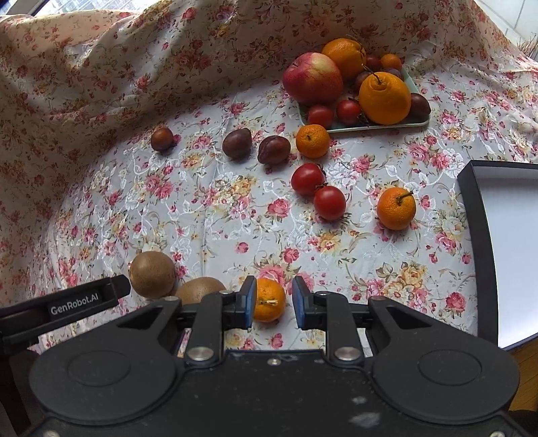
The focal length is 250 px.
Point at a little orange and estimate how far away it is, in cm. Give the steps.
Location: (312, 140)
Edges: (295, 141), (330, 141)
Size in pixels = 330 - 295 = 35 px
Physical size ~ 4.0 cm
Distance = focal length * physical size / size in pixels = 250 * 4.0 / 35 = 28.6 cm
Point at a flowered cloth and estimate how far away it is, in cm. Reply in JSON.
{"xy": [88, 84], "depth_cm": 28.6}
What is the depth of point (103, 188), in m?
0.355
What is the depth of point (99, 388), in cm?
3.5
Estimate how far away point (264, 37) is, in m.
0.294
